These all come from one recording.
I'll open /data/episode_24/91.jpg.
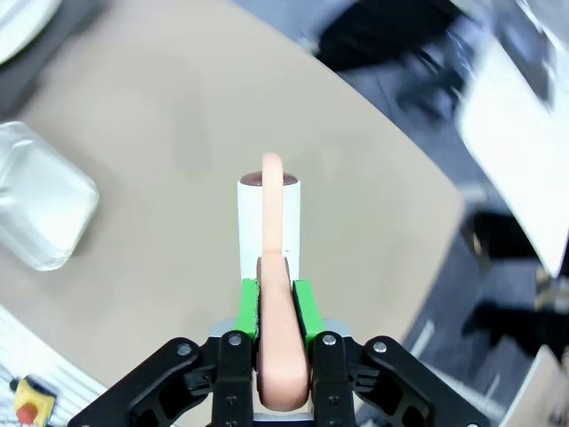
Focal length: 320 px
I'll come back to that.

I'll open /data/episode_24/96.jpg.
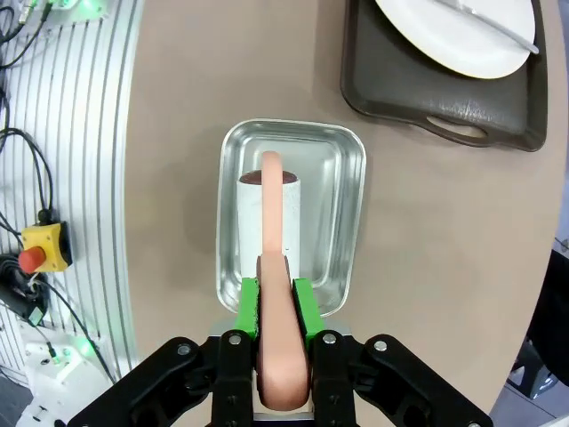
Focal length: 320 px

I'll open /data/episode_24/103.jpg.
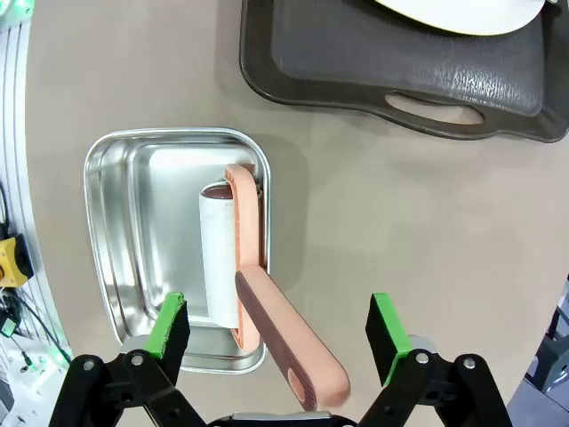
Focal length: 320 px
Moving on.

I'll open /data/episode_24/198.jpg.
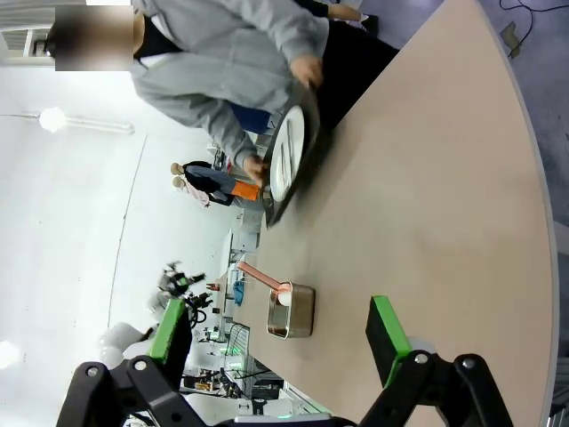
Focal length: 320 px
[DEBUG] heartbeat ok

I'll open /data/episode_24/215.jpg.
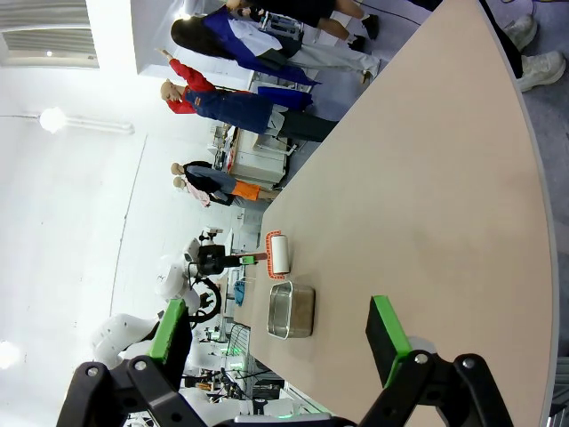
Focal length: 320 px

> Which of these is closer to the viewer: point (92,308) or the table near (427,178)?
the table near (427,178)
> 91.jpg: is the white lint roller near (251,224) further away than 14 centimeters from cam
yes
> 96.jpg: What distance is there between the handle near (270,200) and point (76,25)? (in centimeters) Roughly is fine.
approximately 54 centimeters
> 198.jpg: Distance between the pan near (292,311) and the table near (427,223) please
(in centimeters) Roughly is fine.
approximately 36 centimeters
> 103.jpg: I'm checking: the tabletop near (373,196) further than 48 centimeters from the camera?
no
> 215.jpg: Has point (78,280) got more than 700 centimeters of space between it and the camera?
no
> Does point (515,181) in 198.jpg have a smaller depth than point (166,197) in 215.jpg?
yes
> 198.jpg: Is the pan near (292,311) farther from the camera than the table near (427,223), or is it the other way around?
the pan
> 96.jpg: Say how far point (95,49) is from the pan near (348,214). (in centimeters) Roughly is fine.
approximately 48 centimeters
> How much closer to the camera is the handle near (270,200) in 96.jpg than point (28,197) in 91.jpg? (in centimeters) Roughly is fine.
17 centimeters
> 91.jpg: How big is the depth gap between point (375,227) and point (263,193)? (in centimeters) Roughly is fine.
approximately 32 centimeters
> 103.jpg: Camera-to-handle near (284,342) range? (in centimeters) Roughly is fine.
approximately 13 centimeters
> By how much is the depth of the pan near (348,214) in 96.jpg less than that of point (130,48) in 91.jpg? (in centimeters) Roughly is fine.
9 centimeters
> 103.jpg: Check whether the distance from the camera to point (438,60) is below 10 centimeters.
no
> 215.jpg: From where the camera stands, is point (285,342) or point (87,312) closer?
point (285,342)
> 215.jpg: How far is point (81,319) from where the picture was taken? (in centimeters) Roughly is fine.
approximately 394 centimeters
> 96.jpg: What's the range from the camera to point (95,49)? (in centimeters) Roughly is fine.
approximately 42 centimeters
